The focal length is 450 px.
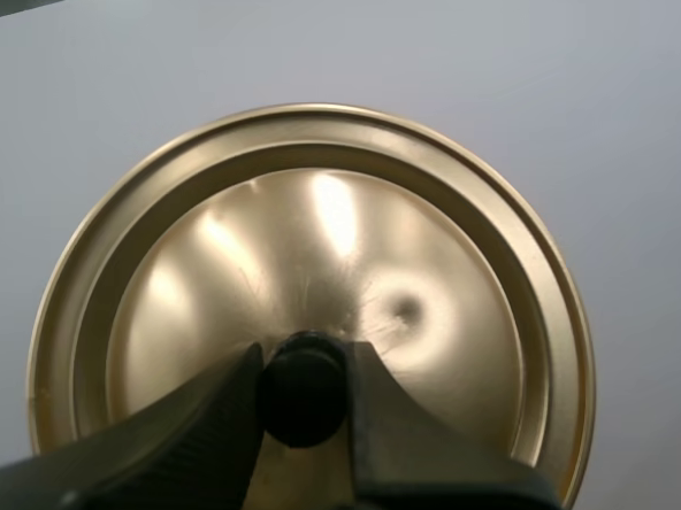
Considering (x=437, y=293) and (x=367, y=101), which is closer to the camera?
(x=437, y=293)

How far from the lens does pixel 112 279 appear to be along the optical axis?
14.5 centimetres

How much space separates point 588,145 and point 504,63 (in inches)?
3.73

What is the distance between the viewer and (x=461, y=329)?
5.61 inches

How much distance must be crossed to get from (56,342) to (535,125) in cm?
34.3

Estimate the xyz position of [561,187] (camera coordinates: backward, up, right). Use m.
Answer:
(-0.355, 0.055, 0.180)

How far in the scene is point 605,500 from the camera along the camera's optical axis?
1.369ft

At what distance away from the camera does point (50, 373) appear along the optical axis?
13.7 cm

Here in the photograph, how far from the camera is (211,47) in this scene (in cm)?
32.7

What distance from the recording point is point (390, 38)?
33.1 cm

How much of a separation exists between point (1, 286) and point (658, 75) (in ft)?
1.740

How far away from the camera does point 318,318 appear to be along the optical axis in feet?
0.469

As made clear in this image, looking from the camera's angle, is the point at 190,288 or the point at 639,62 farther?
the point at 639,62

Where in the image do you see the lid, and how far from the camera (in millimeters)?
[323,238], 146 millimeters

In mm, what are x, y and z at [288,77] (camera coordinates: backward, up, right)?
(-333, 133, -39)

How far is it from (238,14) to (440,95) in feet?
0.527

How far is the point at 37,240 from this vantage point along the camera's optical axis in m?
0.333
